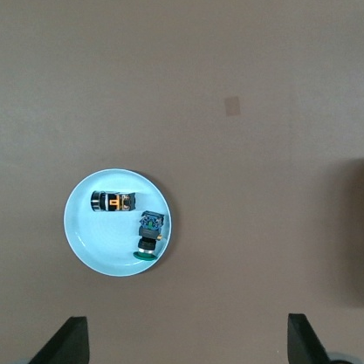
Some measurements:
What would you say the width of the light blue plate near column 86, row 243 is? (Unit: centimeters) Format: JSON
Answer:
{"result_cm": 18.4}
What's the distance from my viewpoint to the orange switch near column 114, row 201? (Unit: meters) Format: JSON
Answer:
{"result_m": 0.548}
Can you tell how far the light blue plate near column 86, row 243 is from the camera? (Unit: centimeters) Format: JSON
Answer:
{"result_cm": 59.1}
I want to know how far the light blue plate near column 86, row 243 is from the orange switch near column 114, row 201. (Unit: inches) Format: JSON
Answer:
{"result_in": 4.1}
